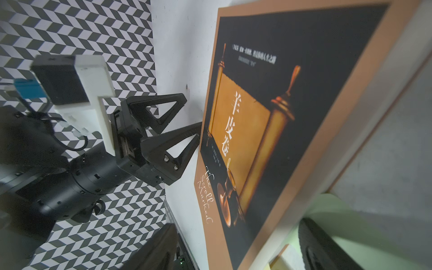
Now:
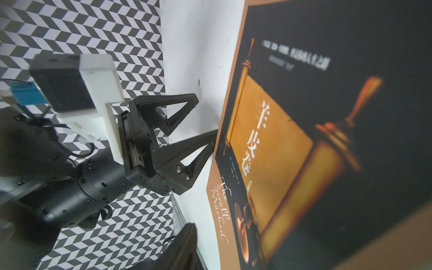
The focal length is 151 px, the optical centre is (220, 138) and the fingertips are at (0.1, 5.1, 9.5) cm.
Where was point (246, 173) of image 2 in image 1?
[226, 153]
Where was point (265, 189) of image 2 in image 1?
[240, 159]
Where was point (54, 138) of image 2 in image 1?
[51, 131]
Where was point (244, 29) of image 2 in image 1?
[218, 36]
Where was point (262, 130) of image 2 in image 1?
[236, 114]
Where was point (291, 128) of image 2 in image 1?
[256, 106]
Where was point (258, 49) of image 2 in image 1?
[229, 51]
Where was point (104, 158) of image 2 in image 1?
[98, 151]
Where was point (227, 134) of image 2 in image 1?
[209, 126]
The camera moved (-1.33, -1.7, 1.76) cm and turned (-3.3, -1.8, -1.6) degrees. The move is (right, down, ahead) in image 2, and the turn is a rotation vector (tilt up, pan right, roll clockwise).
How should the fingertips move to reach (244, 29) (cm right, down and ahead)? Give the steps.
Match in image 1: (218, 36)
Lens distortion: small
Without the rotation = (218, 36) rotated by (3.3, 1.8, 1.6) degrees = (226, 23)
Disparity in x = 226 - 244 = -18 px
Pixels from centre = 226 - 220 = 6 px
Depth = (focal length · move right - pixels from centre · move ahead) / disparity = (151 · (-1.33) - 6 · 1.76) / (-18) = (-200.83 - 10.56) / (-18) = -211.39 / (-18) = 11.7 cm
Right of the camera ≈ 1.9 cm
Down from the camera ≈ -7.9 cm
From the fingertips = (right, down, depth) - fingertips = (1.9, -7.9, 11.7) - (0.1, 5.1, 9.5) = (1.8, -13.0, 2.2) cm
If I closed now, would that point be between the fingertips? no
